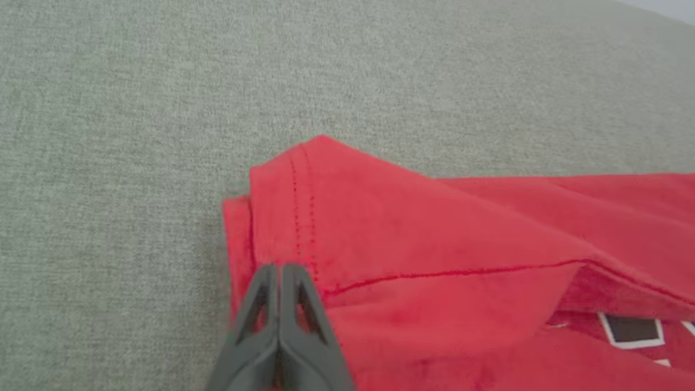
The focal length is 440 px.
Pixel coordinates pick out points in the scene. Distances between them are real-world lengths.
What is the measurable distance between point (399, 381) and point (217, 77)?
0.421 ft

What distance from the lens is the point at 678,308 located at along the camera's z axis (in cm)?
16.7

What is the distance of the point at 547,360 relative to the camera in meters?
0.15

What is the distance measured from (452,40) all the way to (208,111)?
0.14 meters

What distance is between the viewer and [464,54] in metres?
0.24

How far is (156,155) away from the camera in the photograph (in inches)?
5.60

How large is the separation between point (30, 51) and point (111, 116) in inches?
1.71

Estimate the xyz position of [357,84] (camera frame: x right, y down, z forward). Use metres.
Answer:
(0.003, -0.048, 0.196)

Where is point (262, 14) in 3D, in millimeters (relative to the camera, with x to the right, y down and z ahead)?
(-39, -82, 202)

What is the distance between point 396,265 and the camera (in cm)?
12.3

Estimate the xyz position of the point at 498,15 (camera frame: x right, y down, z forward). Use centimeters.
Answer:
(8.7, -10.5, 28.2)

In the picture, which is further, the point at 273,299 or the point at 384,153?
the point at 384,153

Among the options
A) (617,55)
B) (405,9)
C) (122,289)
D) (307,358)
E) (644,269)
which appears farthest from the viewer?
(617,55)

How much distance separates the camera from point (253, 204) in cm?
12.5

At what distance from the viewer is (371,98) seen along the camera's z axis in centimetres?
19.4

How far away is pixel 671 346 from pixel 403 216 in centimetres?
12.0

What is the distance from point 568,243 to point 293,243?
0.279 ft

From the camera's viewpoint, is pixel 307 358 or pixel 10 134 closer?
pixel 307 358

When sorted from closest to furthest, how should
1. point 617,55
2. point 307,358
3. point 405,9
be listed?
point 307,358
point 405,9
point 617,55

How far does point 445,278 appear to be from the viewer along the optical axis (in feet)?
0.41

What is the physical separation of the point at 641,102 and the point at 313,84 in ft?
0.66

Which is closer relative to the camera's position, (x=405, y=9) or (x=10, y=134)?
(x=10, y=134)

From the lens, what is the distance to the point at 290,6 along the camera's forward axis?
214mm
